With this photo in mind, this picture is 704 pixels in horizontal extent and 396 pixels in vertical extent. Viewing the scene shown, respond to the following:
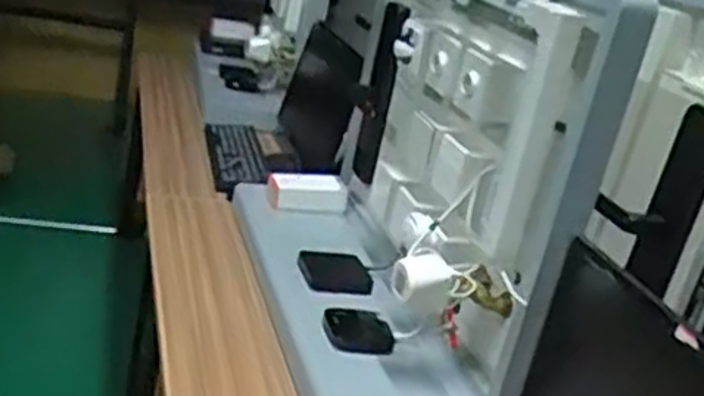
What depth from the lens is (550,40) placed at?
1117mm

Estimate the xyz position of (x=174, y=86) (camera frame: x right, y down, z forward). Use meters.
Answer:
(-0.610, -0.386, 2.888)

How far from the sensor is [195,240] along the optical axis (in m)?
1.721

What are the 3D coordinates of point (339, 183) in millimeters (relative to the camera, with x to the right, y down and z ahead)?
(-29, -33, 1922)

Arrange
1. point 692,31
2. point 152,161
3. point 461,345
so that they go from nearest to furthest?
point 461,345
point 692,31
point 152,161

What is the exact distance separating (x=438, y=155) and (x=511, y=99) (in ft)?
0.605

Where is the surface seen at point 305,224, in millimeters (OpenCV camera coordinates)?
(-99, 57, 1818)

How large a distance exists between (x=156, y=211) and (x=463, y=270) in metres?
0.870

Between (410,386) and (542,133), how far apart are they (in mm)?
430

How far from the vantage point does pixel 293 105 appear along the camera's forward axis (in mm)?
2679

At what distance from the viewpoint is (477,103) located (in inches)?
51.88

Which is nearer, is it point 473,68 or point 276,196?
point 473,68

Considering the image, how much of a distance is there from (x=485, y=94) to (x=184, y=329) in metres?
0.654

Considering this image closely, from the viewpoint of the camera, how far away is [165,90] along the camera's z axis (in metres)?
2.816

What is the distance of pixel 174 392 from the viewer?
4.453ft

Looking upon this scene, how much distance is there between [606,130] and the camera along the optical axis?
3.629 feet

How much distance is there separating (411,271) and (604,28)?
16.61 inches

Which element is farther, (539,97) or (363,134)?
(363,134)

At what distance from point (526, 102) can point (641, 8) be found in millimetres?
203

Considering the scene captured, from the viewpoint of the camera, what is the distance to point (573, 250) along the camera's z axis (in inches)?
46.02

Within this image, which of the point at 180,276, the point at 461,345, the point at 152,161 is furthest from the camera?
the point at 152,161

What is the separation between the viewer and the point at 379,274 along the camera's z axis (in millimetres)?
1613
